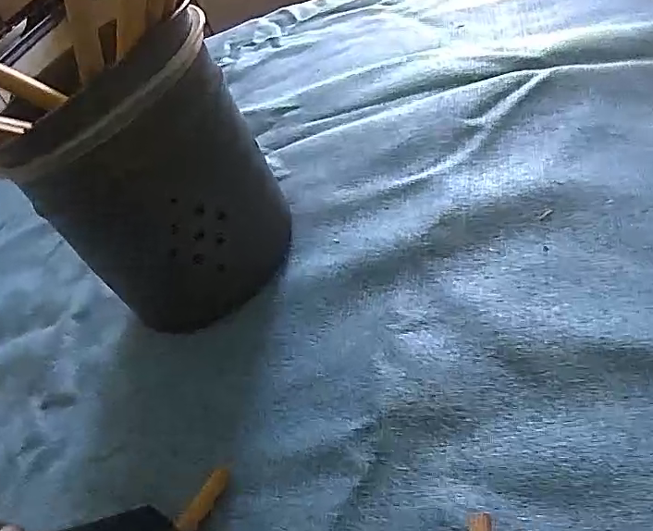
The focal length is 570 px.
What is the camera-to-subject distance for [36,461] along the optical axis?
0.204 metres

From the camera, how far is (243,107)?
328 millimetres

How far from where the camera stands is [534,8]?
300 mm

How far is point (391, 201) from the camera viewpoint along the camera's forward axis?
0.212 metres

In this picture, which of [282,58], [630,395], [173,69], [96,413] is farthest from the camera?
[282,58]

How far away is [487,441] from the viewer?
0.133m

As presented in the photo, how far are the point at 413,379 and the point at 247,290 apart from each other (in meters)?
0.077

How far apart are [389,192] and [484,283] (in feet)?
0.207

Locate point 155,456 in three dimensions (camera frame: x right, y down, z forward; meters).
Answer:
(-0.059, 0.059, 0.176)

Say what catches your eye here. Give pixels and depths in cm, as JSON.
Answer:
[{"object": "dark utensil holder", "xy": [157, 205], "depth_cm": 17.2}, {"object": "teal cloth", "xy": [573, 289], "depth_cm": 15.4}]

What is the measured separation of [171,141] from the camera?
16.5cm

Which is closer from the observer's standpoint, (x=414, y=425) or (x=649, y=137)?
(x=414, y=425)

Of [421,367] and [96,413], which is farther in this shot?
[96,413]

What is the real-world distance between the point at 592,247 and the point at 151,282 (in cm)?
14.6

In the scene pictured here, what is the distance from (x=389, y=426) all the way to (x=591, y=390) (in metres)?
0.055

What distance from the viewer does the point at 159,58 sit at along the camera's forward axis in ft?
0.495

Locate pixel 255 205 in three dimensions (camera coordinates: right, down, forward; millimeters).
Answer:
(-25, -21, 199)

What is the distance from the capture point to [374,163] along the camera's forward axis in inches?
9.21
